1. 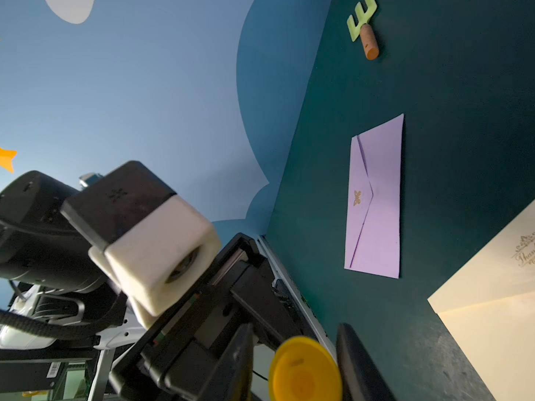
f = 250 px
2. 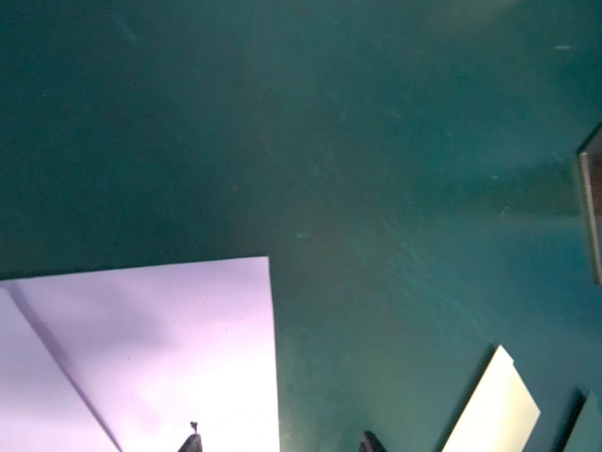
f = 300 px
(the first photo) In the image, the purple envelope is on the right.
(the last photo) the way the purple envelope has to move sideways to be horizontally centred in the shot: right.
